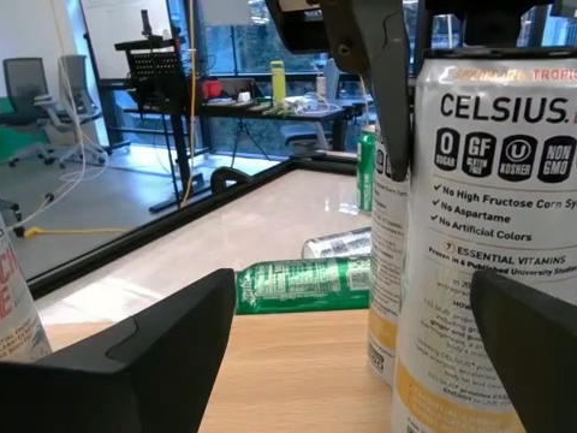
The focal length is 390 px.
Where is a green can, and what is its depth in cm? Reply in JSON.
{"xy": [313, 284], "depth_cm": 29.9}
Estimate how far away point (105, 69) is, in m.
3.628
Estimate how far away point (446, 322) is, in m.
0.123
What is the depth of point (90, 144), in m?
3.810
